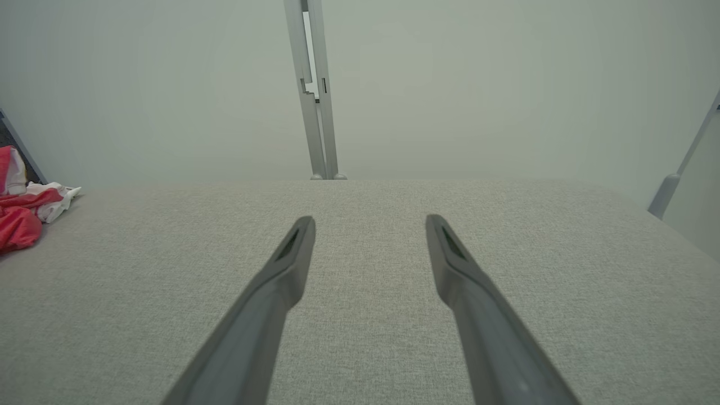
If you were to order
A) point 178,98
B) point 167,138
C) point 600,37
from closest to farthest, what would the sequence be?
1. point 600,37
2. point 178,98
3. point 167,138

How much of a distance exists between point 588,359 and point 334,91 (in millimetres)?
679

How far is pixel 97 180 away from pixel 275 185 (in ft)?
2.743

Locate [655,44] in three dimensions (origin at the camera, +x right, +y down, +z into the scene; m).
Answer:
(0.670, -0.357, 0.586)

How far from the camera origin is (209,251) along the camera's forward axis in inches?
12.94

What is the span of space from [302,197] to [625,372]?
0.398 m

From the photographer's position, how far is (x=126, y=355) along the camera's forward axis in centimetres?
22.6

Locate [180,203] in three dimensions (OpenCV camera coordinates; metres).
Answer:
(-0.286, 0.004, 0.439)

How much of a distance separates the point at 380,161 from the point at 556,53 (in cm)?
48.1

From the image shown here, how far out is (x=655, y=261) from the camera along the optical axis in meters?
0.289

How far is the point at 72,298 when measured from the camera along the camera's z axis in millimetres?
280

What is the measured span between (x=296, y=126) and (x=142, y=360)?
62.8cm

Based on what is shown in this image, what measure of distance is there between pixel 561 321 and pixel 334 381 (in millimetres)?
197

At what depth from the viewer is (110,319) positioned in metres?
0.256

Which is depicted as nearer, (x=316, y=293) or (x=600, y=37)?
(x=316, y=293)

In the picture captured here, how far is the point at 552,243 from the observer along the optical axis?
0.317m

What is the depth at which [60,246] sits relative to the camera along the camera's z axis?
362mm

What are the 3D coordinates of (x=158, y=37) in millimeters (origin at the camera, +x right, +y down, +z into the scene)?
(-497, -405, 663)

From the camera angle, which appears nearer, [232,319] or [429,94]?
[232,319]

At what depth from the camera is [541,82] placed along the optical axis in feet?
2.132

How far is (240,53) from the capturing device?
2.195 feet

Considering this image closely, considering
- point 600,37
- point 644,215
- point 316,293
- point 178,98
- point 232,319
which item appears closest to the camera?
point 232,319

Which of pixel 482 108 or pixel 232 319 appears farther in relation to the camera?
pixel 482 108
